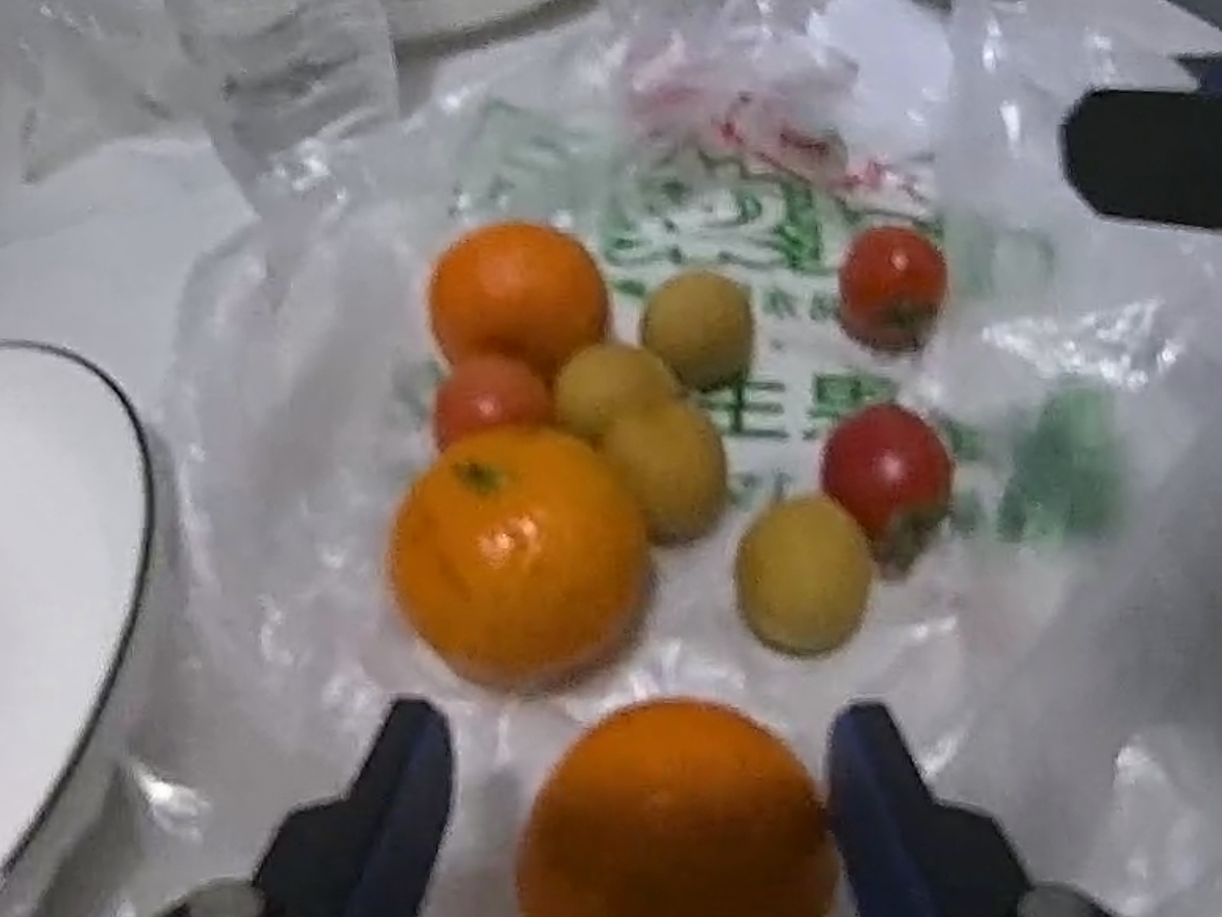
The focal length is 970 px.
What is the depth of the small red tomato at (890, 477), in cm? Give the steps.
Actual span ~ 2.7 cm
Edges: (846, 421), (933, 530)
Span in pixels = sqrt((933 - 846)**2 + (530 - 421)**2) = 139 px
Depth = focal length * actual span / span in pixels = 970 * 2.7 / 139 = 18.8 cm
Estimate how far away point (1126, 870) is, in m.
0.14
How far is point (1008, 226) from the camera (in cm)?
24.9
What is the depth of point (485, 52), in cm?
36.7
